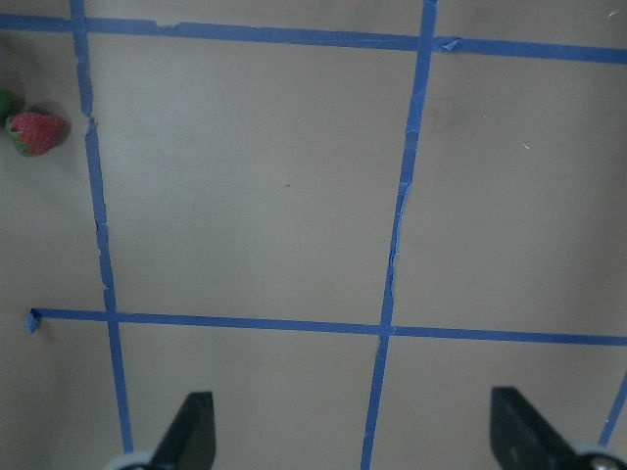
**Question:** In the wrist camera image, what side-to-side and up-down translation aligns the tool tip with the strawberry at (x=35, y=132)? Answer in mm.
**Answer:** 213 left; 114 up

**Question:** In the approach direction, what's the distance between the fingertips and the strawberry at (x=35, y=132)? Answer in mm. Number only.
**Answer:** 173

